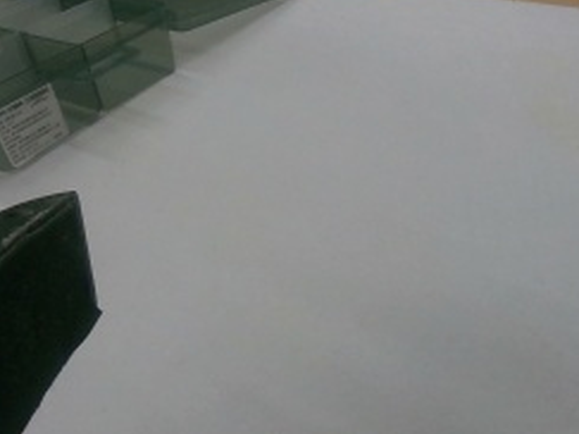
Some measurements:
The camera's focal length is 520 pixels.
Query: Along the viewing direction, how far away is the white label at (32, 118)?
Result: 9.9 in
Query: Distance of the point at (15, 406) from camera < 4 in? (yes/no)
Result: Yes
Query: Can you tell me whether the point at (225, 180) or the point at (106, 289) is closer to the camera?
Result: The point at (106, 289)
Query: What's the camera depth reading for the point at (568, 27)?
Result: 13.3 in
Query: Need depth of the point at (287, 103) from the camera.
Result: 11.4 in
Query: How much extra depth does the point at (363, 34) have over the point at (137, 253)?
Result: 5.8 in
